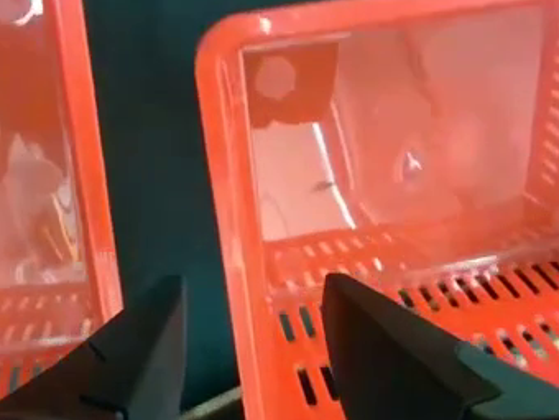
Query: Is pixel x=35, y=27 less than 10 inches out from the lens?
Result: yes
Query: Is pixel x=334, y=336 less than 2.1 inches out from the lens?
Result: no
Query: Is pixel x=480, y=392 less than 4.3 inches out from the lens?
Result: yes
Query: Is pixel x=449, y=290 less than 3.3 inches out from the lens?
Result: no
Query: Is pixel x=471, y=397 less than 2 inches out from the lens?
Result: no
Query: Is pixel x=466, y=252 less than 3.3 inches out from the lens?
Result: no
